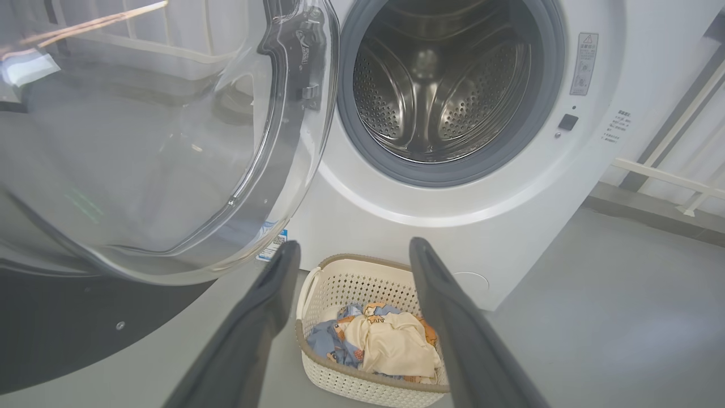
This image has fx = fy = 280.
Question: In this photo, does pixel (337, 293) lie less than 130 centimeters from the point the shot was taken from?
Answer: Yep

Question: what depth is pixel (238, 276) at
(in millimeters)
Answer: 605 millimeters.

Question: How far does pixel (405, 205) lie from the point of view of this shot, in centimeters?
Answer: Somewhere near 52 centimeters.

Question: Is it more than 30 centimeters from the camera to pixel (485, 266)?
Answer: Yep

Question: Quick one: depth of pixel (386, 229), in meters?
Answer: Maybe 0.53 meters.

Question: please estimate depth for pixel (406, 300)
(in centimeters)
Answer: It's 57 centimeters away.

